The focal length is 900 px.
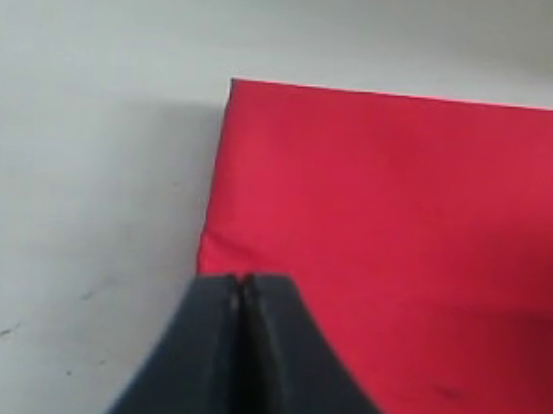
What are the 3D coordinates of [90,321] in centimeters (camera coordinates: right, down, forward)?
(-6.7, 4.1, 33.2)

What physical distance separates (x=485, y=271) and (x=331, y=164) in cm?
7.5

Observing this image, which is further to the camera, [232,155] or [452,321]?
[232,155]

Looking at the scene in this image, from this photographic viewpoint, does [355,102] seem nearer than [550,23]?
Yes

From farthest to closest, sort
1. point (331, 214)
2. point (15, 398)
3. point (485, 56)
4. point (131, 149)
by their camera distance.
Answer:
point (485, 56) → point (131, 149) → point (331, 214) → point (15, 398)

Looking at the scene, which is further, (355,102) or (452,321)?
(355,102)

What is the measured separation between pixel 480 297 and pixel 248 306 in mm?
252

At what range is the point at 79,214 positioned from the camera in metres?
0.373

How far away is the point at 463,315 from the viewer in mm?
339

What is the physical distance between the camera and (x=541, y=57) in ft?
1.650

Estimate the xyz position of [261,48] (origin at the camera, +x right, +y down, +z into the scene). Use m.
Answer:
(-0.008, -0.086, 0.485)

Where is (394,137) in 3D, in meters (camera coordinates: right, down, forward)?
(0.051, -0.030, 0.395)

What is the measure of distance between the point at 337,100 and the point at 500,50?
144mm

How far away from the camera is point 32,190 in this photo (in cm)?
38.2

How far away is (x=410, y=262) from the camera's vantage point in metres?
0.352

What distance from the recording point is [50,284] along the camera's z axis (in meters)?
0.344

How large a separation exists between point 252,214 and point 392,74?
15.6 cm

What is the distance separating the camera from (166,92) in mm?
443

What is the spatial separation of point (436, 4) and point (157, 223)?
0.257m

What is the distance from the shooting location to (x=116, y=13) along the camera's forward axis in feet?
1.630

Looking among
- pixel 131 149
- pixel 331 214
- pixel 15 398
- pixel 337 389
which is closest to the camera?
pixel 337 389

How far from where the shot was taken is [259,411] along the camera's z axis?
9.3 centimetres

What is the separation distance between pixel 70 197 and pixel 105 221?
0.021 metres
